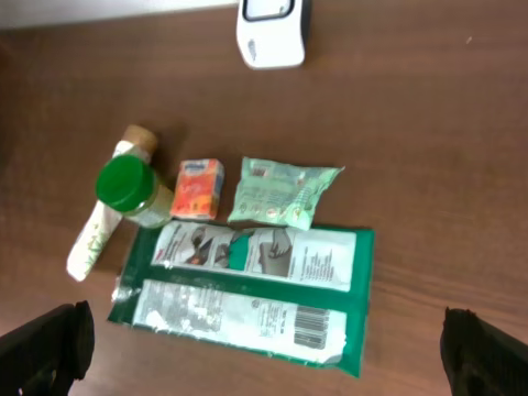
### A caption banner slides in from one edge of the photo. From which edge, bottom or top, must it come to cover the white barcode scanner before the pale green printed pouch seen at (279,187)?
top

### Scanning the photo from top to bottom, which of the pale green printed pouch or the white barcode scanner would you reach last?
the pale green printed pouch

